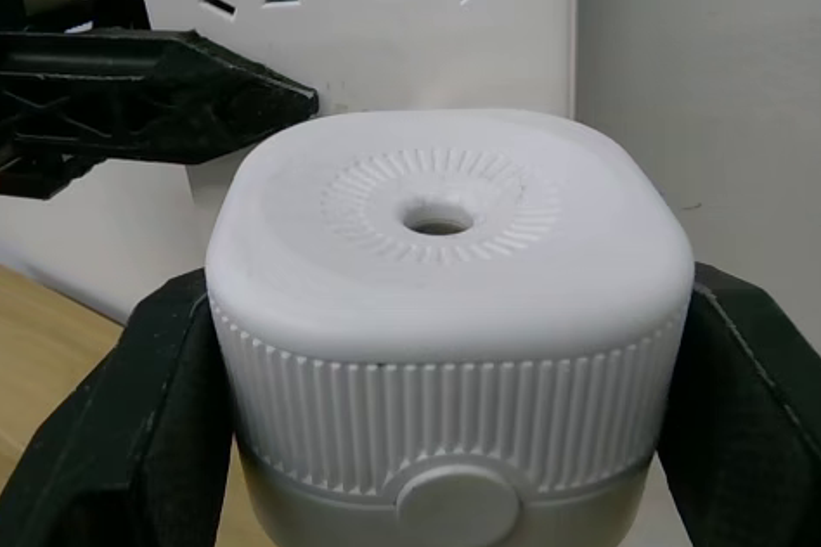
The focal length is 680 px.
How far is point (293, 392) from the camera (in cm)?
6.9
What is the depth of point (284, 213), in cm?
8.3
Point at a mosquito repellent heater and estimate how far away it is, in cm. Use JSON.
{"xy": [447, 312], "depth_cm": 6.5}
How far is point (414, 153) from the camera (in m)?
0.100
